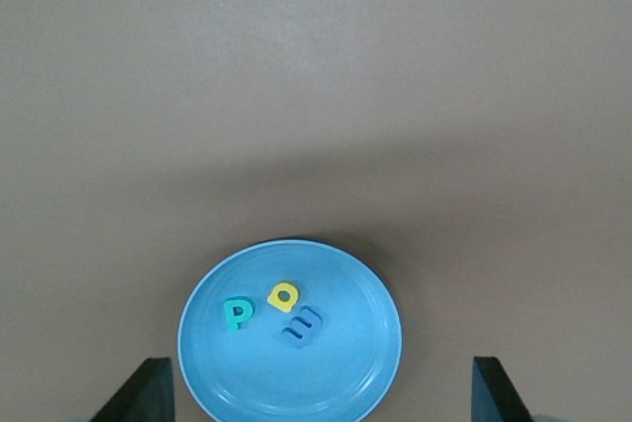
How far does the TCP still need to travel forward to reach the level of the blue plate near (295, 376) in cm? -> 29.8 cm forward.
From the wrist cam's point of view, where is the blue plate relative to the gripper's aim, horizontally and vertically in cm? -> Just 4.7 cm left and 15.3 cm down.
